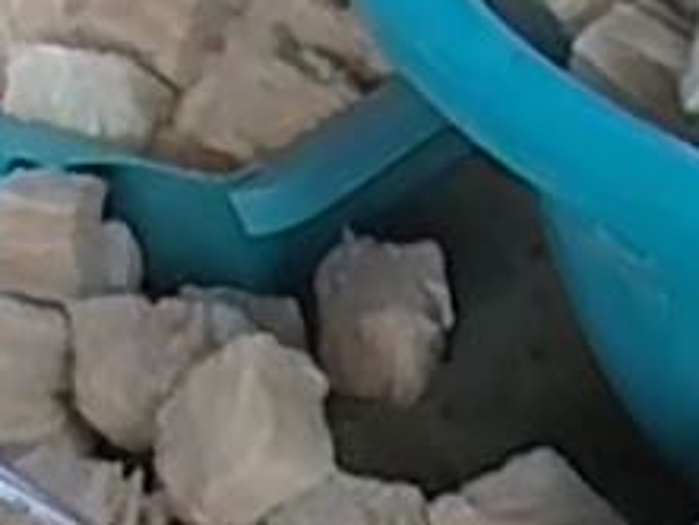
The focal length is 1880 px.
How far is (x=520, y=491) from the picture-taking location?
342 mm

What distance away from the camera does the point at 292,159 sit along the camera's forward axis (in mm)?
406

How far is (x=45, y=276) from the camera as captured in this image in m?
0.397

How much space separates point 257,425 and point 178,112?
0.419ft

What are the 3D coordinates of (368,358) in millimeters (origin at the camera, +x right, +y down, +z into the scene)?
(4, 21, 403)

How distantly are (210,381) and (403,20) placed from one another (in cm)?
8.5

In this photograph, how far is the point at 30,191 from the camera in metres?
0.396

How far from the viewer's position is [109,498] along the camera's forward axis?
1.187ft

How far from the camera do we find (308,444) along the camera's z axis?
1.140 ft

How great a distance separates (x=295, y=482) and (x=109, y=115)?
12.6cm

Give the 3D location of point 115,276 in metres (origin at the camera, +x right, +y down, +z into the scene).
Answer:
(-0.052, 0.003, 0.420)

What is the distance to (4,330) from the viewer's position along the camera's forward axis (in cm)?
36.7

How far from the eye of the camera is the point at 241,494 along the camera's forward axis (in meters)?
0.340

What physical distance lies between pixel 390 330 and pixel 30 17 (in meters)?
0.123

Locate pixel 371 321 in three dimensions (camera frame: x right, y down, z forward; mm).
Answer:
(5, 12, 400)

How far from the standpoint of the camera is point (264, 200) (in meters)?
0.402

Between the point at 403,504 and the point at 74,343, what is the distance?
7.7cm
